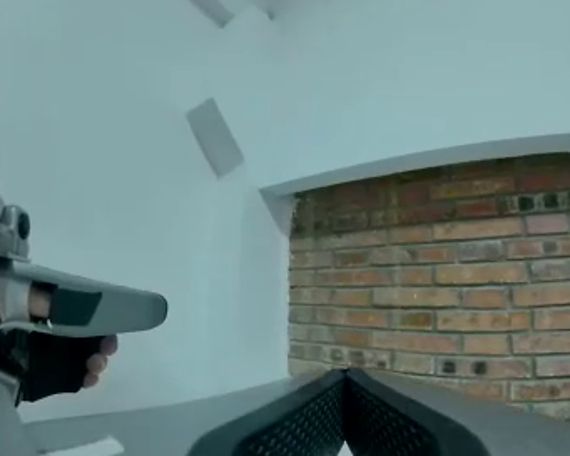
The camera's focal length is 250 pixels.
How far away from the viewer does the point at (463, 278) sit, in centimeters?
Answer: 50.3 cm
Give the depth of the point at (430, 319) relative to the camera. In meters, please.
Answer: 0.531 m
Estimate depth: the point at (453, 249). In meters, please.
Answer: 0.535 m
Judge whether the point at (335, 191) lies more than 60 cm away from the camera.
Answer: Yep
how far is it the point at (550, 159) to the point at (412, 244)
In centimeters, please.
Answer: 45.3 cm
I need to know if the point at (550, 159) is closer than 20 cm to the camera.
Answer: Nope
